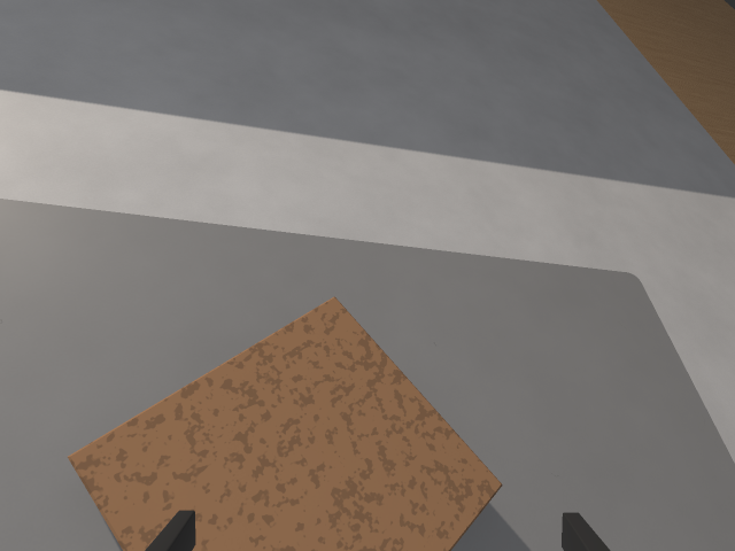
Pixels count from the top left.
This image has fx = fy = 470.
Q: What is the direct line distance between point (551,248) and the box seen at (292,454), in cm?
A: 23.6 centimeters
Q: What's the extra depth of point (71,25) beyond the box seen at (292,454), in cm?
A: 14.5 centimeters
Q: Need the farther of point (41,534) and point (604,444) from the camera.
A: point (604,444)
Q: Next: point (159,287) or point (551,248), which is closer to the camera?
A: point (159,287)
Q: Which object lies further away from the lens, point (110,496) or point (139,232)?
A: point (139,232)
Q: What's the distance between point (159,287) and point (110,496), in cm?
A: 9.9 centimeters
